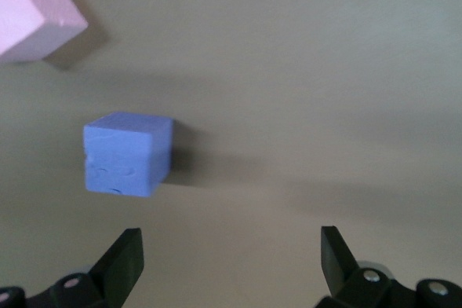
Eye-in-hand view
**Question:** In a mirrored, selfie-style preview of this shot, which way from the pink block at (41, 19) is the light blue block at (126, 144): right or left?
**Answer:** Left

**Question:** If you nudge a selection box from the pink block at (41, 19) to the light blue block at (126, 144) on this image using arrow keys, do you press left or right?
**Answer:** Right

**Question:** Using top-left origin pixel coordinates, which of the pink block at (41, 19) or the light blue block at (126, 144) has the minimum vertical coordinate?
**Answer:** The pink block

